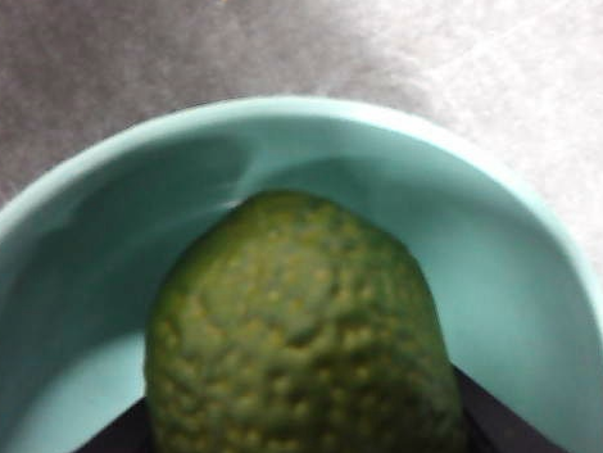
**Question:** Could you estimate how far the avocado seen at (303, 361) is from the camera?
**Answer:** 0.068 metres

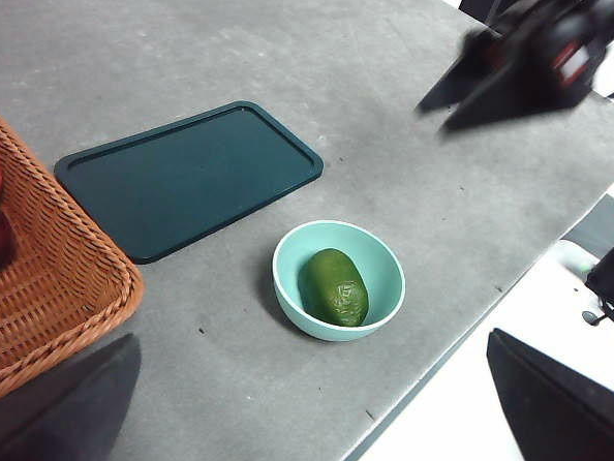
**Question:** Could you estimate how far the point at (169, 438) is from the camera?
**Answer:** 0.347 metres

